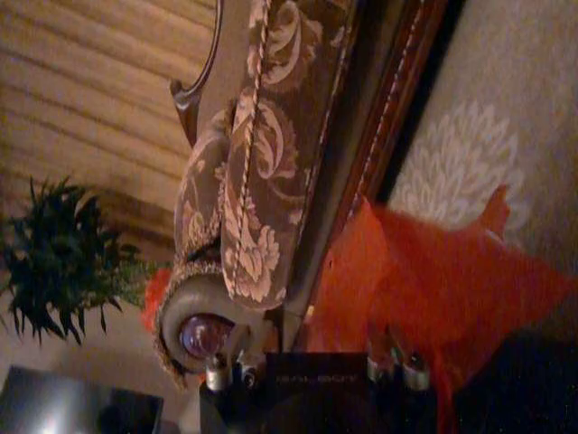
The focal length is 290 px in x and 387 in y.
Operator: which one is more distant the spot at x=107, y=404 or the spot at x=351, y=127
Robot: the spot at x=107, y=404
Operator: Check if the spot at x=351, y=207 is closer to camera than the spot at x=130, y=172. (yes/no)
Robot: yes
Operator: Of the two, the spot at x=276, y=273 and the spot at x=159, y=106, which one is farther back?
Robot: the spot at x=159, y=106
